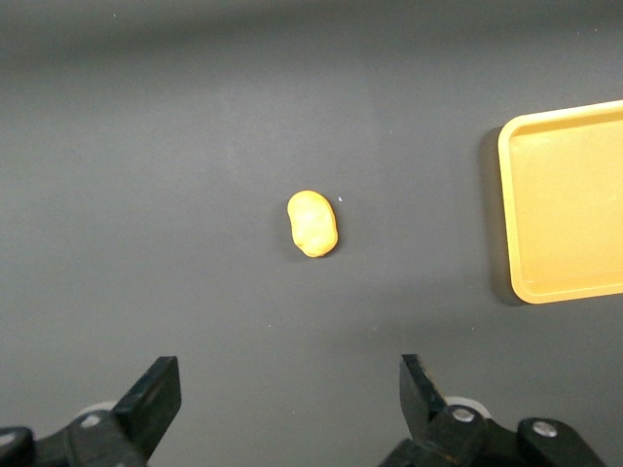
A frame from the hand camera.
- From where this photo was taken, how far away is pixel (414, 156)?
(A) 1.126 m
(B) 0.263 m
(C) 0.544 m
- (C)
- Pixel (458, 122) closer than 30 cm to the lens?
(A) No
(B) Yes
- (A)
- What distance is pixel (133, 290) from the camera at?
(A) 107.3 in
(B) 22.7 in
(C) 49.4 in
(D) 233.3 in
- (B)
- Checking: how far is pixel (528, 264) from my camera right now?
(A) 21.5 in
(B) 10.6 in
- (A)
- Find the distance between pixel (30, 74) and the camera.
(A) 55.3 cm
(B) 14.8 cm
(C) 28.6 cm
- (A)
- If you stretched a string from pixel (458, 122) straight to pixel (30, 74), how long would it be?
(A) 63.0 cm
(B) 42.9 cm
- (A)
